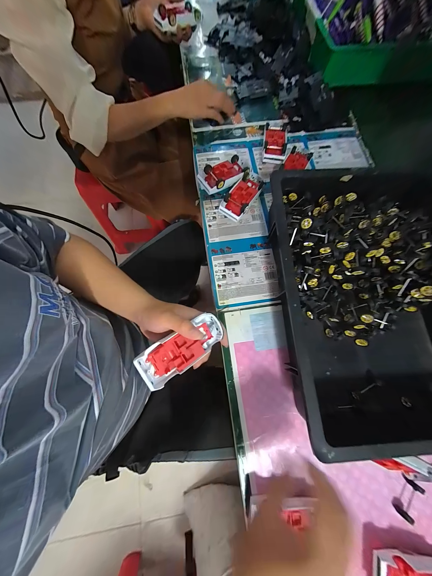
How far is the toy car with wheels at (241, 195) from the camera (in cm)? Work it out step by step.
Opposite edges: (257, 175), (226, 216)
Actual span ≈ 11.7 cm
Apparent span = √((257 - 226)² + (216 - 175)²) = 51 px
Focal length ≈ 180 px
Depth = focal length × actual span / apparent span = 180 × 11.7 / 51 = 41.3 cm
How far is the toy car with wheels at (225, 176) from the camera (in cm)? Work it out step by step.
Opposite edges: (201, 187), (238, 155)
Actual span ≈ 11.5 cm
Apparent span = √((238 - 201)² + (187 - 155)²) = 49 px
Depth = focal length × actual span / apparent span = 180 × 11.5 / 49 = 42.2 cm
